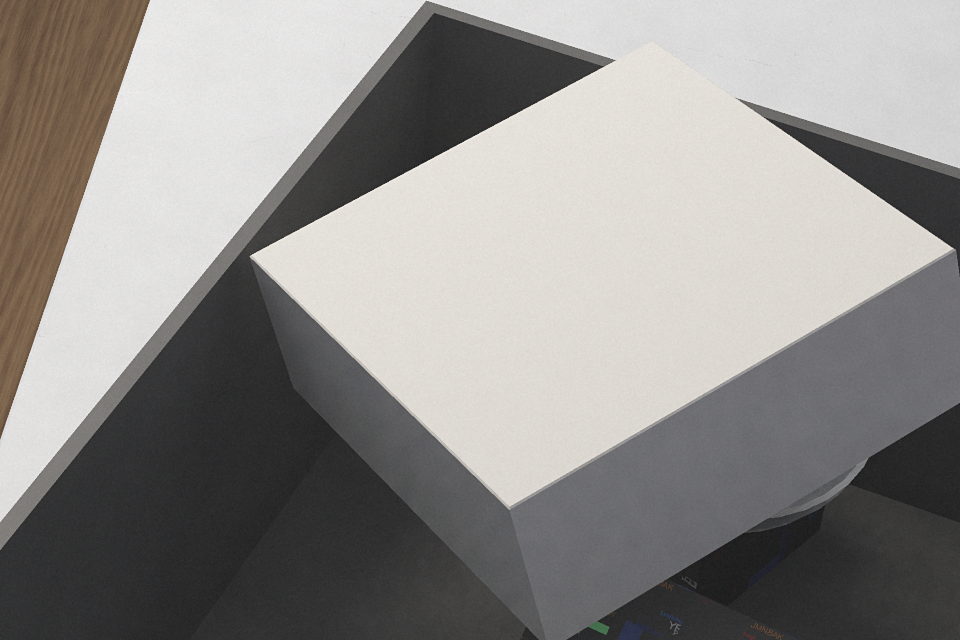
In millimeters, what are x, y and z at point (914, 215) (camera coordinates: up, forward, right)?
(52, 1400, 214)

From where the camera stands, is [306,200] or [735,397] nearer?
[735,397]

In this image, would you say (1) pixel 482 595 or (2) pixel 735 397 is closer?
(2) pixel 735 397

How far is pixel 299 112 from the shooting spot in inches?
68.43

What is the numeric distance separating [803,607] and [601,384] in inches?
12.88

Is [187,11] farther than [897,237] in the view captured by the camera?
Yes

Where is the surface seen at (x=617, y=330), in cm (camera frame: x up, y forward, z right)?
(-0.4, 119.6, 5.8)

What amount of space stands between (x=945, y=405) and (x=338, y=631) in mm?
349

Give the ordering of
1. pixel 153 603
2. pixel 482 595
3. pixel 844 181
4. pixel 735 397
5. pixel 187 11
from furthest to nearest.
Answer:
pixel 187 11 > pixel 482 595 > pixel 153 603 > pixel 844 181 > pixel 735 397

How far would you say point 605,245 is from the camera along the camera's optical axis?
1243 millimetres

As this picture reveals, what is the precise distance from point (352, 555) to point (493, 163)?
25.3 centimetres

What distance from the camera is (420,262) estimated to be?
1262mm

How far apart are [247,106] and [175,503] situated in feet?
1.546

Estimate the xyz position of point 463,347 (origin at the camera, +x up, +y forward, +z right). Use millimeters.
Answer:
(-12, 1209, -7)

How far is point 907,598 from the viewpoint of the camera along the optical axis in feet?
4.799

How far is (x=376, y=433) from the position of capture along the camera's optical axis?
124.9 centimetres

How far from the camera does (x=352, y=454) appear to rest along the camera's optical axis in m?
1.511

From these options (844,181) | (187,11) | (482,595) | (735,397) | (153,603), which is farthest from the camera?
(187,11)

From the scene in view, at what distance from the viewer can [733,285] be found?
47.33 inches

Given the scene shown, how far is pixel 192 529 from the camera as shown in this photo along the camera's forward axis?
135.4cm

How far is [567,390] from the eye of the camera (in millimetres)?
1172

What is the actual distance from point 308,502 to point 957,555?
13.44 inches

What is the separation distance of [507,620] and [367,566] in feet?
0.258
